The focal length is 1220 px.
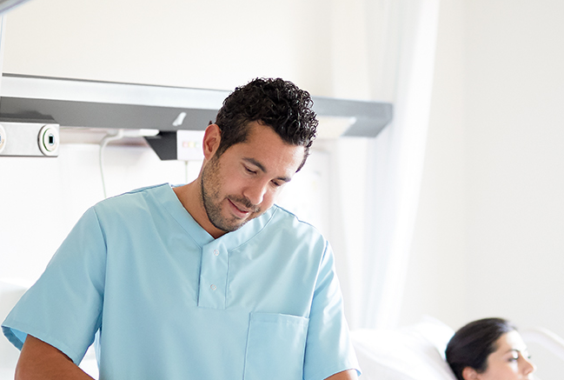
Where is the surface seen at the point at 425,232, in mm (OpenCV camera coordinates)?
(548, 164, 4688)

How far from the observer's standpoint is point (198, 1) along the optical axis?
3602mm

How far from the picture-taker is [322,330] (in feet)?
7.11

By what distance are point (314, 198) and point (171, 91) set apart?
2.96 feet

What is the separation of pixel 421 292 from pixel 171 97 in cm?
175

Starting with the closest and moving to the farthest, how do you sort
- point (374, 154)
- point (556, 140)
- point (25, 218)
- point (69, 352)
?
point (69, 352), point (25, 218), point (374, 154), point (556, 140)

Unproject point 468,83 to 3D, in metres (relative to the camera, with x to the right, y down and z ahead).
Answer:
(0.75, -0.42, 4.93)

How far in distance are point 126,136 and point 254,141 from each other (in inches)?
54.0

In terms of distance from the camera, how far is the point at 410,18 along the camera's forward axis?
3990 mm

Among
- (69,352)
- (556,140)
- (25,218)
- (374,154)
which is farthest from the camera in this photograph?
(556,140)

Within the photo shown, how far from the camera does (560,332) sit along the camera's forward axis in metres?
4.76

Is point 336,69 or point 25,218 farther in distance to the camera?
point 336,69

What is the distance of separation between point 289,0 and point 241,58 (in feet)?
1.08

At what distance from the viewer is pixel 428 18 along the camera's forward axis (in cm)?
402

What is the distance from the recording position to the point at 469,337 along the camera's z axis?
11.2 ft

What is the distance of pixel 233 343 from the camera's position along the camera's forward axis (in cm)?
208

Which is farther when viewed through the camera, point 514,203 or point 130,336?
point 514,203

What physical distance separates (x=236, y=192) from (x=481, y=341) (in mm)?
1536

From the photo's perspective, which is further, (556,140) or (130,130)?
(556,140)

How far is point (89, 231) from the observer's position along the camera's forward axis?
6.81 ft

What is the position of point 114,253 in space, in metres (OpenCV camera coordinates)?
(-0.29, 0.11, 2.09)

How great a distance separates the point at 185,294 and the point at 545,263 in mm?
2951

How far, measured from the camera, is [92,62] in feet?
10.6
